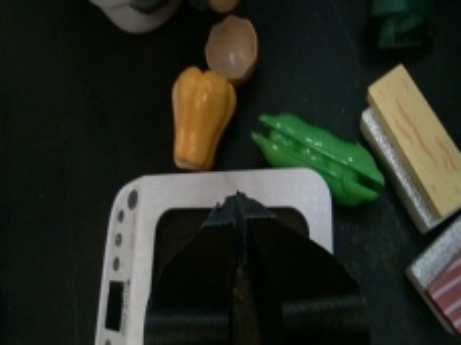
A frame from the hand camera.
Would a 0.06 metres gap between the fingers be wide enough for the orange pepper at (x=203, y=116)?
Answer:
Yes.
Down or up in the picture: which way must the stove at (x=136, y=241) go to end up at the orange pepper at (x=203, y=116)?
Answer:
up
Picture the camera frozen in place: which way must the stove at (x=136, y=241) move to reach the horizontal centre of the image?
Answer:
right
